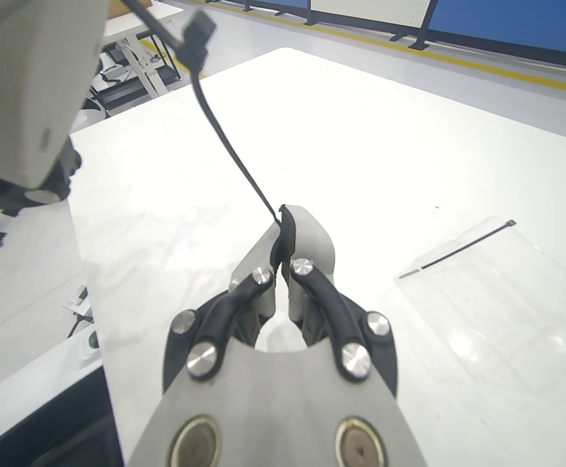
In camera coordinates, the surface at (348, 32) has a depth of 1957 millimetres.
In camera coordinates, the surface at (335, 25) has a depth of 2073 millimetres.
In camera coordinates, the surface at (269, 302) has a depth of 82 millimetres.
